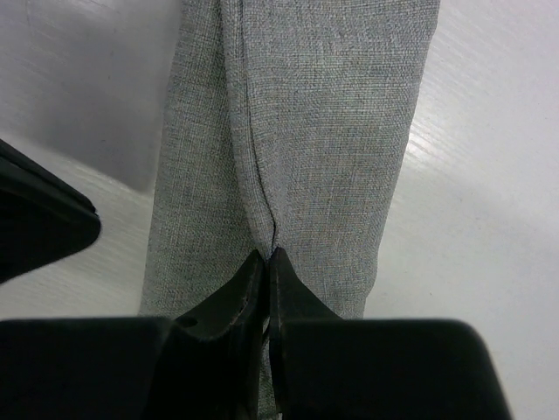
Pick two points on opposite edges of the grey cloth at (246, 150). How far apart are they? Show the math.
Real size ~ 10.3 cm
Edge pixels: (164, 140), (398, 170)
Size in the image = sqrt((398 - 164)**2 + (170 - 140)**2) = 236 px
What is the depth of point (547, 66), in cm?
15.9
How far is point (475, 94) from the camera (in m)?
0.159
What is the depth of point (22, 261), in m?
0.100
